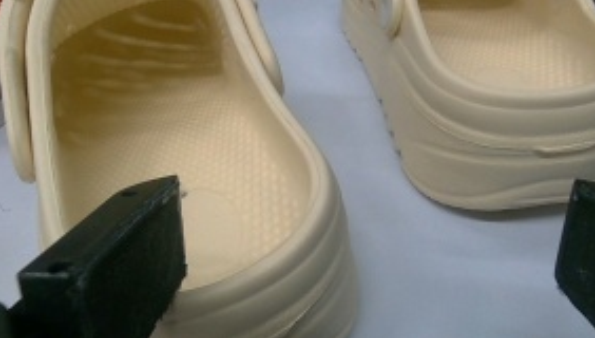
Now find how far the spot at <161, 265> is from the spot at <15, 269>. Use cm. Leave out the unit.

13.4

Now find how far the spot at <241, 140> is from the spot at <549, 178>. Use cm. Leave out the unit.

11.2

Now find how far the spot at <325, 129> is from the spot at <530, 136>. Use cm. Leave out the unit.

10.5

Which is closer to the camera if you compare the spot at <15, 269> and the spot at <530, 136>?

spot at <530, 136>

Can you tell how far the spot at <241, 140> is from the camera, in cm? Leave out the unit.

17.4

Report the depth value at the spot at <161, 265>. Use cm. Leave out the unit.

8.4

